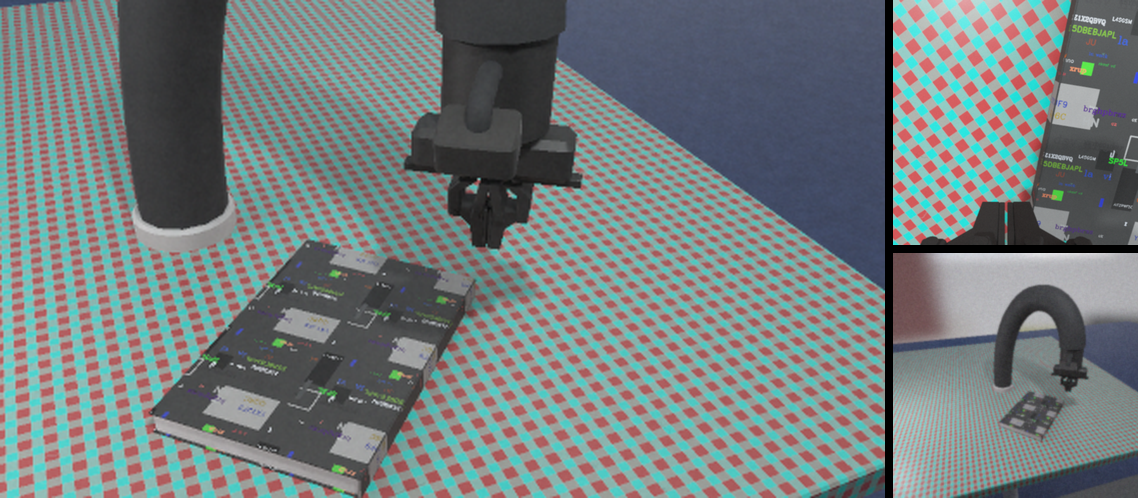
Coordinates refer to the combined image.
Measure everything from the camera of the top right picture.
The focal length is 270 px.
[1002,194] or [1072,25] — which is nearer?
[1072,25]

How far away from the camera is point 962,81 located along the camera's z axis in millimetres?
197

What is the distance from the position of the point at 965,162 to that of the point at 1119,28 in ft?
0.471

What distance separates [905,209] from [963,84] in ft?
0.379

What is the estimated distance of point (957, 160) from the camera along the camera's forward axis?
0.212 metres

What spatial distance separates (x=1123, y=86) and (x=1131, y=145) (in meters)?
0.042

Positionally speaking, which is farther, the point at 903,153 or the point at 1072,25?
the point at 903,153

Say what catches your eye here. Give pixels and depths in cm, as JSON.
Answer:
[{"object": "book", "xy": [1107, 127], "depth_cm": 19.0}]

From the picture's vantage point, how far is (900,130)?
205 mm

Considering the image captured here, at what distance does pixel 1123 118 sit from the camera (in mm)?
188

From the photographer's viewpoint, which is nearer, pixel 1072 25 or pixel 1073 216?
pixel 1072 25

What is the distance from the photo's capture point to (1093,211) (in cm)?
20.6

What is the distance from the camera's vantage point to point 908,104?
0.200 metres

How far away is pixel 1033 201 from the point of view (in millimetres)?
204

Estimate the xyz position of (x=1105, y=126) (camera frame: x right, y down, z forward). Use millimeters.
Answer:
(62, 3, 189)

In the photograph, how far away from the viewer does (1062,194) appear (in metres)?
0.202

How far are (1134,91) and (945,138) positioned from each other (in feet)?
0.455

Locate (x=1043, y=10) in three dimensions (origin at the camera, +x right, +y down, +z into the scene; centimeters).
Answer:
(1.9, -7.7, 18.7)
